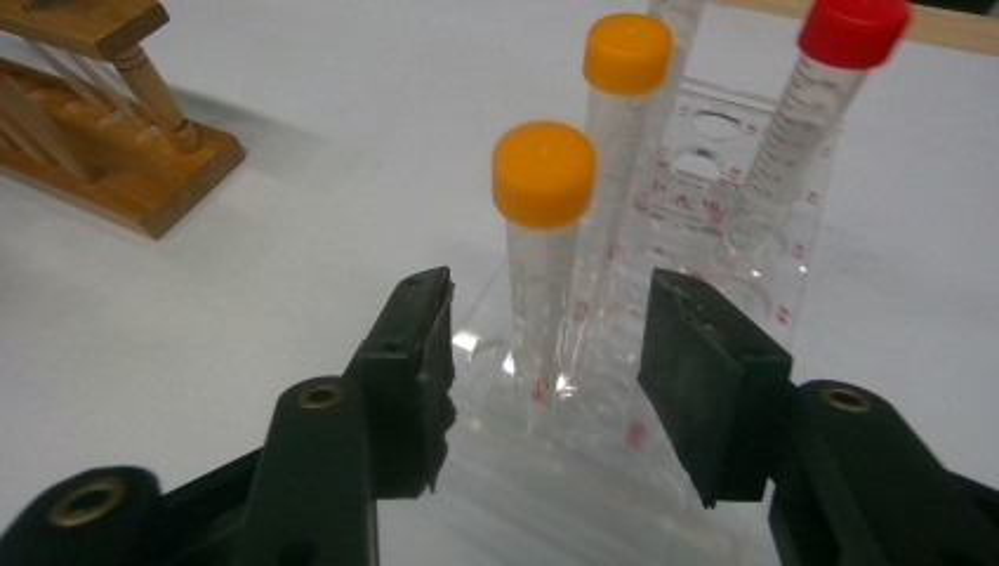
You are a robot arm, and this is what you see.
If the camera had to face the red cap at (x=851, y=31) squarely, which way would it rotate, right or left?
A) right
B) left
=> A) right
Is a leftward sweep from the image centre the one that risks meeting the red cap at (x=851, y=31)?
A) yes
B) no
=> B) no
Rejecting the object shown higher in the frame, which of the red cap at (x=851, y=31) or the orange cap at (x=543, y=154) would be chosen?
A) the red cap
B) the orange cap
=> B) the orange cap
